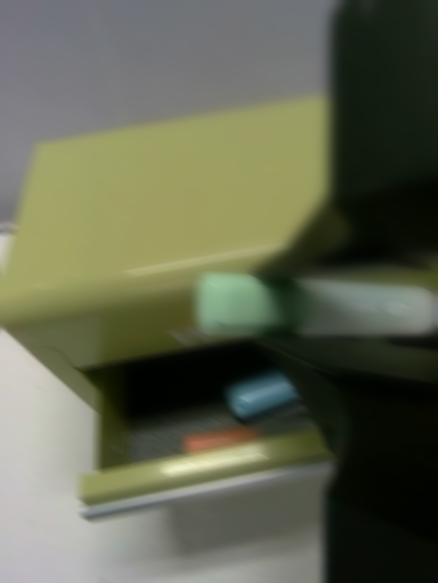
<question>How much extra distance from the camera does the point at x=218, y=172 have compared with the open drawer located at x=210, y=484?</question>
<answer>It's 2.6 centimeters farther away.</answer>
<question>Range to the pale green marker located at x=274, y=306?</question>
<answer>Close to 13.3 centimeters.</answer>
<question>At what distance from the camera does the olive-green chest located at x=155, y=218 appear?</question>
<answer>Roughly 18.0 centimeters.</answer>
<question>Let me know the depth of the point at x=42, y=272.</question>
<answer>I'd estimate 16.4 centimeters.</answer>
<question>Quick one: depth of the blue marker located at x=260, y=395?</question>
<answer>22.9 centimeters or so.</answer>
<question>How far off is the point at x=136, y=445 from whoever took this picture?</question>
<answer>It's about 23.1 centimeters away.</answer>
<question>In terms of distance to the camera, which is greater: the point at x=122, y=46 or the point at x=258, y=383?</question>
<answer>The point at x=122, y=46 is the farther one.</answer>
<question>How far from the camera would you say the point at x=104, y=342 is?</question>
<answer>It's 18.5 centimeters away.</answer>
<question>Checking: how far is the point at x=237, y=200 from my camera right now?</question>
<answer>The point at x=237, y=200 sits about 18.2 centimeters away.</answer>
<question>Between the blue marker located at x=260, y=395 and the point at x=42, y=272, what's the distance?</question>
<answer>Around 14.6 centimeters.</answer>
